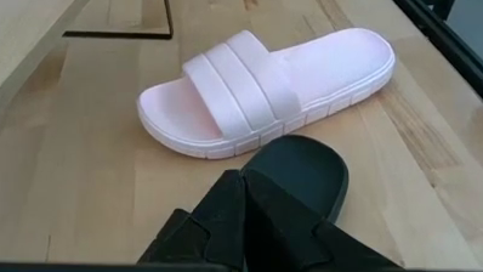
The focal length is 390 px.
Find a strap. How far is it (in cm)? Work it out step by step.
Position in the image: (250, 51)
Edges: (239, 32), (293, 115)
Span in the image = sqrt((293 - 239)^2 + (115 - 32)^2) = 99 px
Physical span ≈ 9.2 cm
Depth = focal length * physical span / span in the image = 390 * 9.2 / 99 = 36.2 cm
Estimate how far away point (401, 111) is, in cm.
36.8
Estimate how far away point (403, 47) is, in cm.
43.8
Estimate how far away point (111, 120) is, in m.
0.400
